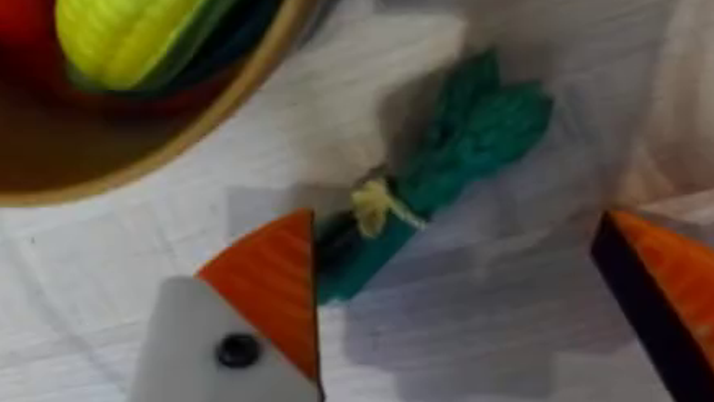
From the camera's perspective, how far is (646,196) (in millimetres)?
201

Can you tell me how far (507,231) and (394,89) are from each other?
2.45 inches

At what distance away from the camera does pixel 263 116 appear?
0.205 m

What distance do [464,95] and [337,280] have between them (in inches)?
2.82

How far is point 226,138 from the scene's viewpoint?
209 millimetres

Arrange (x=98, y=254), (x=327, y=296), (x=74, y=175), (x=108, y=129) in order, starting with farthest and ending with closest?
(x=98, y=254), (x=327, y=296), (x=108, y=129), (x=74, y=175)

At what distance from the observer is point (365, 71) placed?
198mm

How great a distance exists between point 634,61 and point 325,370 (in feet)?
0.500

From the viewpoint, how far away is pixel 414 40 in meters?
0.194

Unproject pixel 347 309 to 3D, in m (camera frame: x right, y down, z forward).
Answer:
(-0.004, 0.041, 0.223)

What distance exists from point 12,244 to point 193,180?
83 millimetres

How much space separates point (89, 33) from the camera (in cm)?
12.5

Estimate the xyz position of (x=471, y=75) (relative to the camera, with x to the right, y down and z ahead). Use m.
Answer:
(0.033, -0.037, 0.177)

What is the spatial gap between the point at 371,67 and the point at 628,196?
94 millimetres

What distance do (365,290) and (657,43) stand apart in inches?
4.88

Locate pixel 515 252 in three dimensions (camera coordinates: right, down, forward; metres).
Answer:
(0.055, 0.018, 0.210)

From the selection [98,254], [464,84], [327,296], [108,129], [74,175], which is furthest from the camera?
[98,254]

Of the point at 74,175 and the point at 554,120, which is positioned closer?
the point at 74,175

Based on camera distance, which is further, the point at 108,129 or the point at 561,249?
the point at 561,249

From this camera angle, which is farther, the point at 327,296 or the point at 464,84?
the point at 327,296

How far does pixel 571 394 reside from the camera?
0.224m

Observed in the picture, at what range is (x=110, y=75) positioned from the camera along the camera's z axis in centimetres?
13.4

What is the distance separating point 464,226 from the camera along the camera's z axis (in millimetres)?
209
